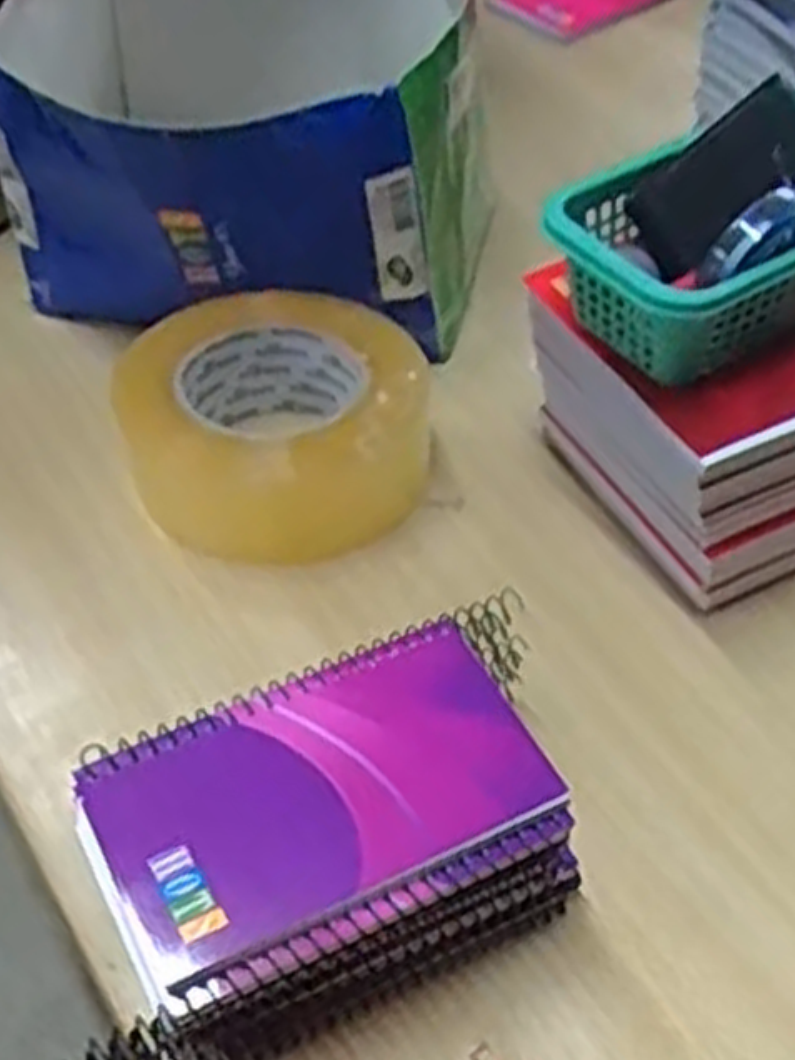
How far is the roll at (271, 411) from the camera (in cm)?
54.4
